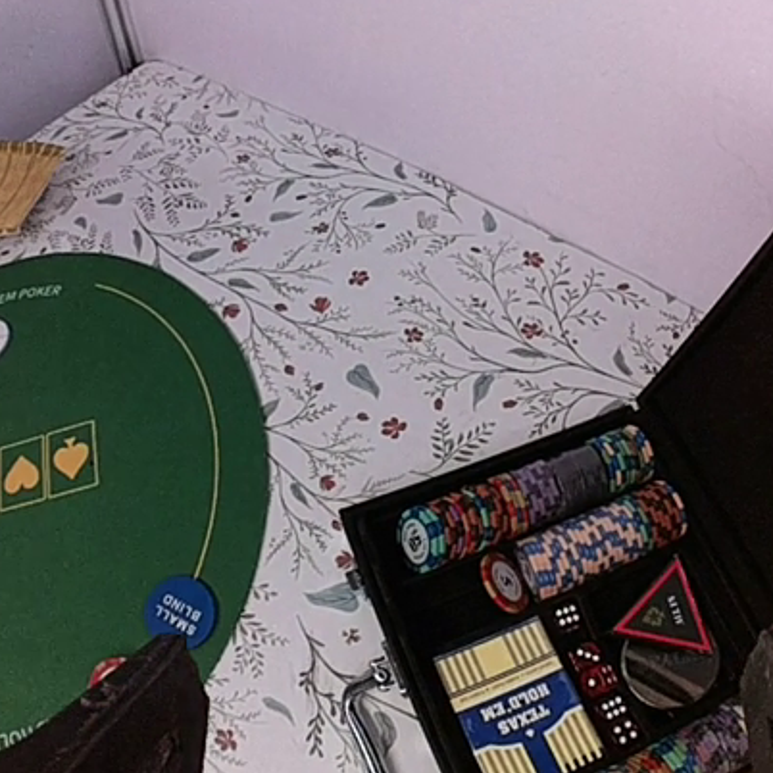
Wiping the photo from its right edge toward its left edge, which gets reached sooner, the blue button at [183, 610] or the red-edged triangle? Format: JSON Answer: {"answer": "the red-edged triangle"}
To approach the red-edged triangle from its side facing away from the gripper, should you come in from the left or right, in the camera's view? Format: JSON Answer: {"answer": "right"}
Taking x to grow rightward, would the offset dx = x_object - x_centre for the blue button at [183, 610] be positive or negative? Format: JSON Answer: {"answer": "negative"}
